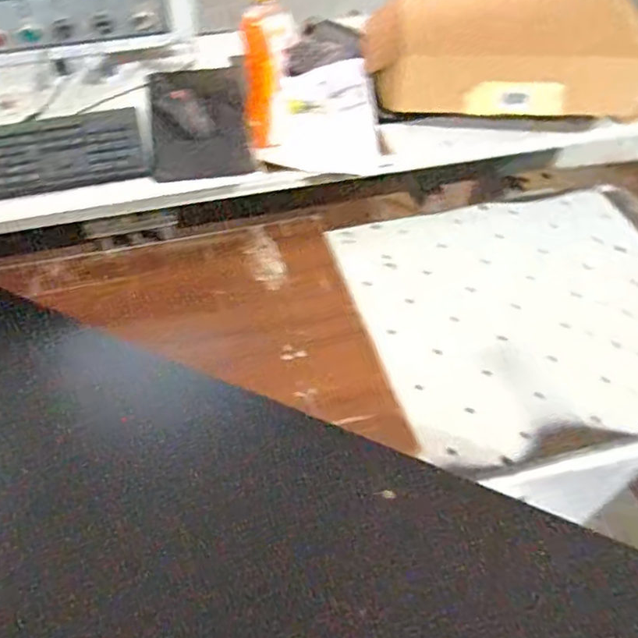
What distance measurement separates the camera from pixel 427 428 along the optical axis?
0.782 metres

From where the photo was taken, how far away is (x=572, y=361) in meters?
0.882

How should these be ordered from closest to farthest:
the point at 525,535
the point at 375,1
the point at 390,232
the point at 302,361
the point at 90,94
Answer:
the point at 525,535 < the point at 302,361 < the point at 90,94 < the point at 390,232 < the point at 375,1

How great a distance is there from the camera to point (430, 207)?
4.666ft

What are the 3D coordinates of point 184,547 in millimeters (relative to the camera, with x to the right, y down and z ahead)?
(-156, 262, 656)

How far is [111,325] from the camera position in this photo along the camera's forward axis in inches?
32.65

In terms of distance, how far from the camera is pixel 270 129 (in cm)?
91.8

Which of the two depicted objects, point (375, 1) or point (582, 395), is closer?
point (582, 395)

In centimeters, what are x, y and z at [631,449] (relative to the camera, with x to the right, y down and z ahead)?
(39.6, 17.0, 81.7)

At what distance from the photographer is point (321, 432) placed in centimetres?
68.6

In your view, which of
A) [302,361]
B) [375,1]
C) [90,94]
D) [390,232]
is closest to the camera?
[302,361]

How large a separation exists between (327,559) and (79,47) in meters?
0.810

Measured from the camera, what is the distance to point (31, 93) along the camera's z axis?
35.10 inches

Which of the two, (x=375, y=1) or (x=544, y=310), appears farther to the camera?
(x=375, y=1)

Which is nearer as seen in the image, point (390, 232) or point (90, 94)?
point (90, 94)

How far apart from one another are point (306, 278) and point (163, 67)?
431 millimetres

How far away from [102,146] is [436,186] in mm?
844

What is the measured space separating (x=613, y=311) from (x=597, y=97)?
50.3 cm

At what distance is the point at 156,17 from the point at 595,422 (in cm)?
84.9

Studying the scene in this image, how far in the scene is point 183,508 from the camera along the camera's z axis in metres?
0.660

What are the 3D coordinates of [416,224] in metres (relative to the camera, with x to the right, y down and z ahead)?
(0.161, -0.163, 1.056)

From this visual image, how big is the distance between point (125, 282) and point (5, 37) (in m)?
0.406

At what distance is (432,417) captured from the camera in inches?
31.36
